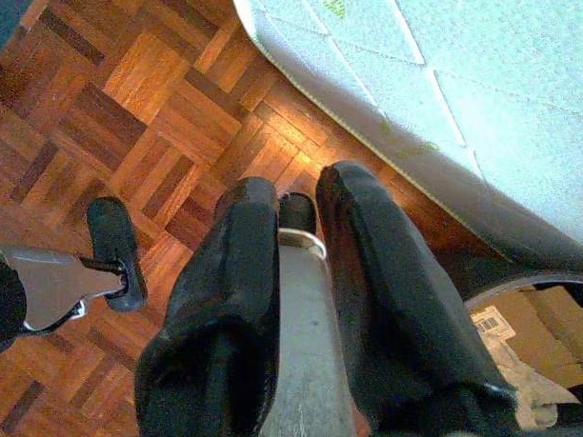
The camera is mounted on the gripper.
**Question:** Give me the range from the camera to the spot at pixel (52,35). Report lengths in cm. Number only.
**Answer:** 68.7

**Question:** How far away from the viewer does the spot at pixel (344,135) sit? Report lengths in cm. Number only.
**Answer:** 67.2

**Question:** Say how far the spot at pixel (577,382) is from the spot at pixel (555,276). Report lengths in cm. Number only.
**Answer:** 22.0

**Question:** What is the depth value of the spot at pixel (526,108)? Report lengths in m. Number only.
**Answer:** 0.209

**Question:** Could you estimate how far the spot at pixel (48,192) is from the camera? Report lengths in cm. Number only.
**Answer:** 73.1

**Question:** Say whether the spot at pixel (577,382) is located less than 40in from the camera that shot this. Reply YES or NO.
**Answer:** YES

